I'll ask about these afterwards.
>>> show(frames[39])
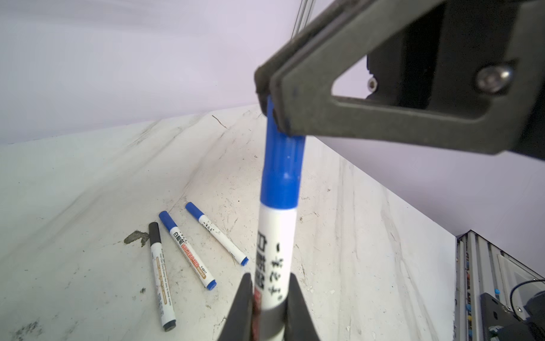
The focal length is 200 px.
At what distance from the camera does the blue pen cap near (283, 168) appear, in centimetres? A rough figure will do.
7 centimetres
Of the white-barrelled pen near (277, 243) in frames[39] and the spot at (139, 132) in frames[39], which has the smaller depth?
the white-barrelled pen near (277, 243) in frames[39]
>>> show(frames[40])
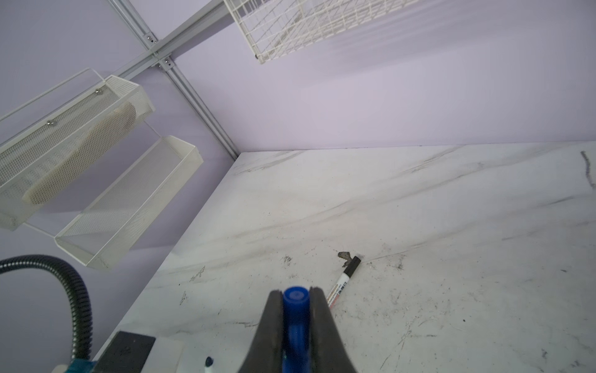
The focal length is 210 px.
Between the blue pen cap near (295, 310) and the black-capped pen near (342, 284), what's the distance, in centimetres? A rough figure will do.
30 centimetres
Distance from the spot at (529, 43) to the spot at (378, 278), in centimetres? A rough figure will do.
37 centimetres
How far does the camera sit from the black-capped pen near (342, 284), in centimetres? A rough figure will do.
34 centimetres
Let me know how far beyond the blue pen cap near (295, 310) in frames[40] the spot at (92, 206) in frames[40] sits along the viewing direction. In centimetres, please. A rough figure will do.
42 centimetres
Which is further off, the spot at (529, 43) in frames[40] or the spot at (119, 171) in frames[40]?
the spot at (119, 171) in frames[40]
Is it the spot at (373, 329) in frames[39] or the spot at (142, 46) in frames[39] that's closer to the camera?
the spot at (373, 329) in frames[39]
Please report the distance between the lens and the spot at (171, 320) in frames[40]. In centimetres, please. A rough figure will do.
47 centimetres
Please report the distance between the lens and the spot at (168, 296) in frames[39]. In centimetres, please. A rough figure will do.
24 centimetres
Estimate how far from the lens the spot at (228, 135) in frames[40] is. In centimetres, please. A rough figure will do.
79 centimetres
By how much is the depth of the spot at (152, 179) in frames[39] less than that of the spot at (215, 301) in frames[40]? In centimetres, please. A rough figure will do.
8 centimetres
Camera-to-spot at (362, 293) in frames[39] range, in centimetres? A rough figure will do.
34 centimetres
